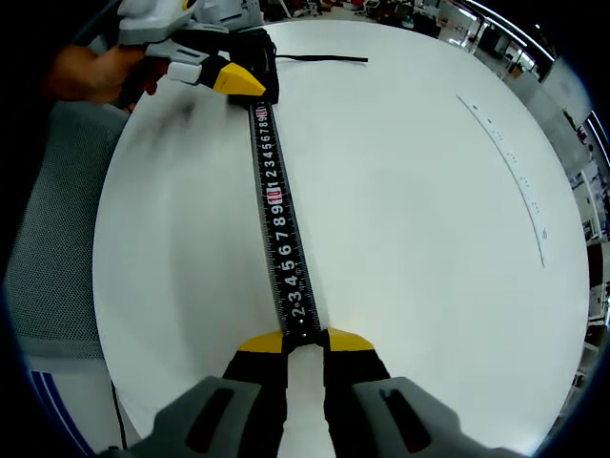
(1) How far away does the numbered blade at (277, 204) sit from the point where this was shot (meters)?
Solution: Roughly 0.128 m.
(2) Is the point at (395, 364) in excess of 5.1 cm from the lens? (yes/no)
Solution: Yes.
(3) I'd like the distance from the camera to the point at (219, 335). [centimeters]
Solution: Roughly 12.3 cm.
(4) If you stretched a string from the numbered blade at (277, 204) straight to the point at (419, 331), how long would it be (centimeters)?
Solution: Roughly 13.7 cm.
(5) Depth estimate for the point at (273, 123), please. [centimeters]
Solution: Roughly 15.3 cm.
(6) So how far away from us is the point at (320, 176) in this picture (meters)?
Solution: Roughly 0.156 m.
